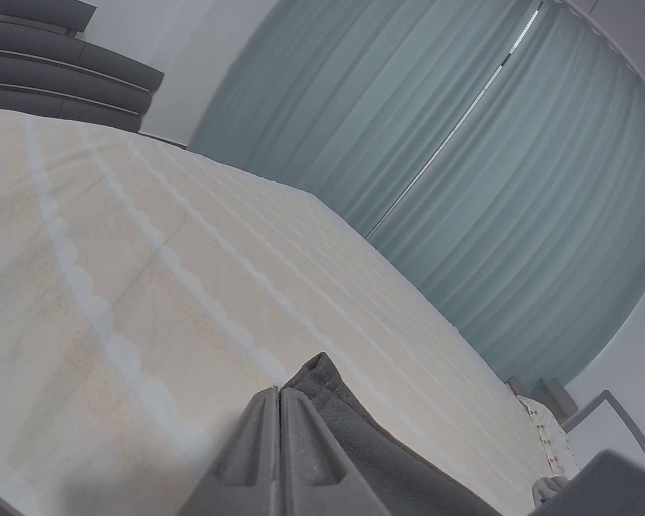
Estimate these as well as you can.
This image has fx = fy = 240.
Q: Tell me which of the surface at (268,218) and the surface at (99,335) is more distant from the lens.
A: The surface at (268,218).
Q: Which of these two is further from the camera: the surface at (68,200), the surface at (472,294)?
A: I think the surface at (472,294).
Q: Estimate the distance between the camera and the surface at (263,376). Give it in mm.
A: I'd say 143 millimeters.
